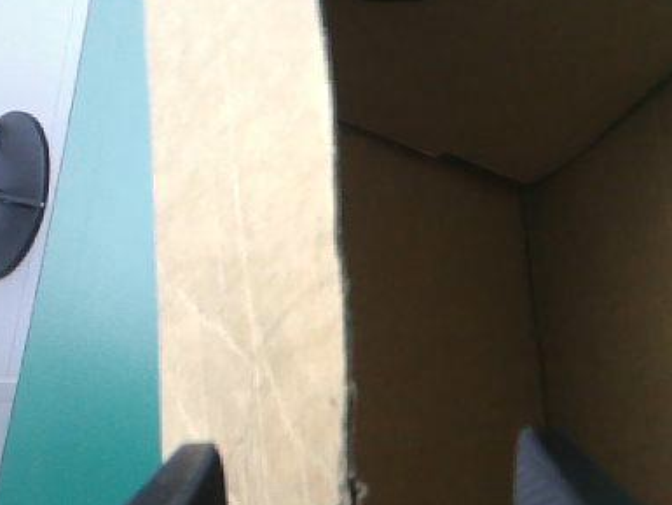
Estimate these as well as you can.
measured depth of point <187, 449> (metres) ... 0.11
camera range to point <54, 6> (metres) ... 2.82
point <9, 67> range from camera (metres) ... 2.94
point <203, 498> depth (from camera) (metres) ... 0.10
